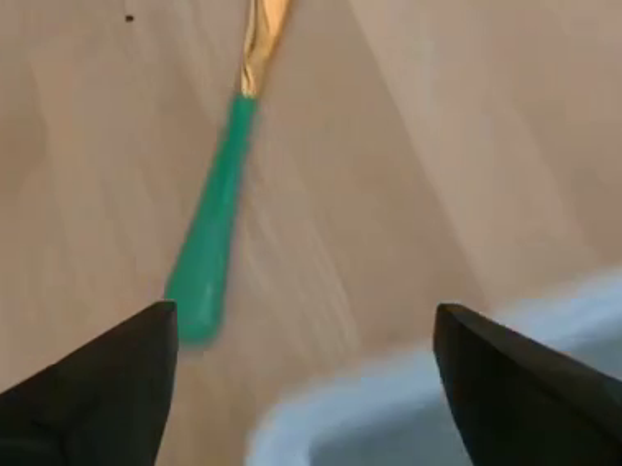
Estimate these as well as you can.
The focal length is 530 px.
Along the viewing direction, how far away is the green-handled gold utensil at <232, 161>? Use a full sentence.
The distance between the lens and the green-handled gold utensil at <232, 161> is 20.8 cm.
Along the viewing direction, how far away is the spot at pixel <419, 238>? Use a full sentence.
The distance between the lens and the spot at pixel <419, 238> is 20.5 cm.
Along the viewing direction, how far away is the spot at pixel <558, 450>? Use a full sentence.
The distance between the lens and the spot at pixel <558, 450> is 7.3 cm.
Along the viewing direction, how far away is the spot at pixel <314, 230>? Use a full sentence.
The distance between the lens and the spot at pixel <314, 230> is 20.3 cm.
Along the viewing direction, how far away is the spot at pixel <41, 107>? Use a full sentence.
The distance between the lens and the spot at pixel <41, 107> is 21.1 cm.
Along the viewing direction, how far away is the spot at pixel <529, 120>? Use a full sentence.
The distance between the lens and the spot at pixel <529, 120> is 22.2 cm.
